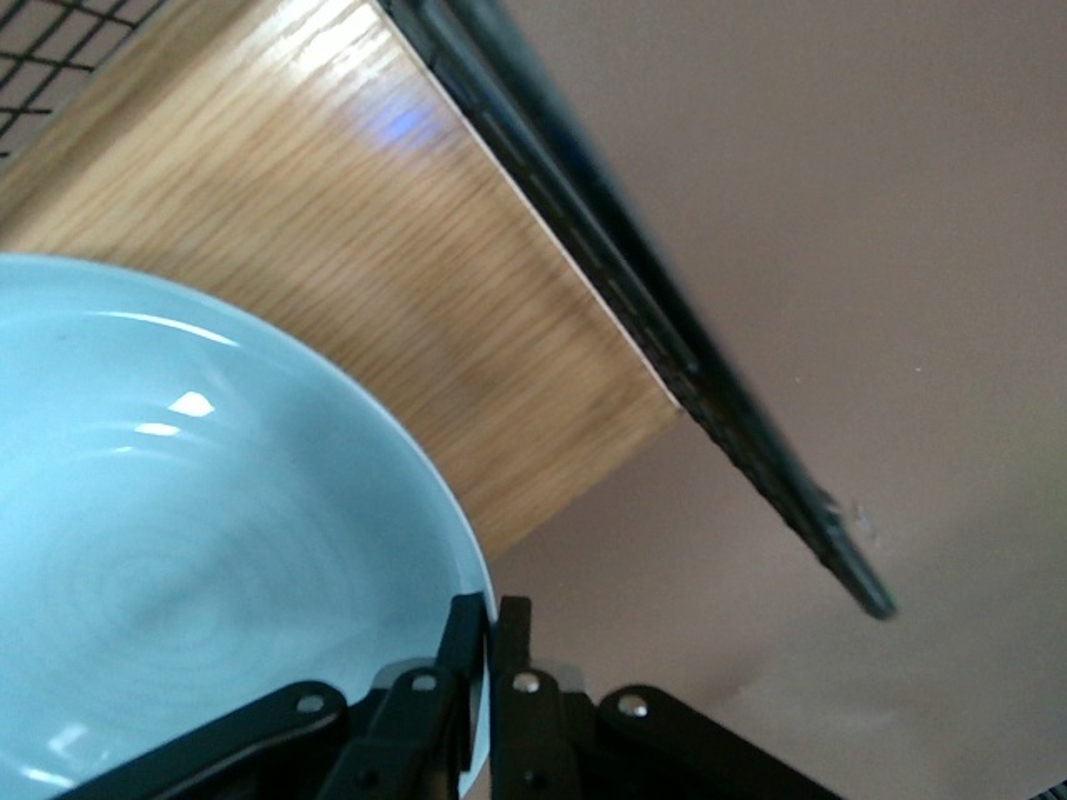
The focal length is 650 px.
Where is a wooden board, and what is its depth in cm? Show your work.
Pixel: (269, 157)
Edges: (100, 72), (666, 425)
Span in the image = sqrt((666 - 100)**2 + (425 - 72)**2) = 667 px
True span ~ 15.9 cm
Distance = focal length * true span / span in the image = 650 * 15.9 / 667 = 15.5 cm
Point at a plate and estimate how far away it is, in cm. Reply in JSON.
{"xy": [227, 532], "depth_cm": 17.2}
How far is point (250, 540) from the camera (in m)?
0.174
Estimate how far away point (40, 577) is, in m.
0.169
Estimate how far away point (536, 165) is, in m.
0.122
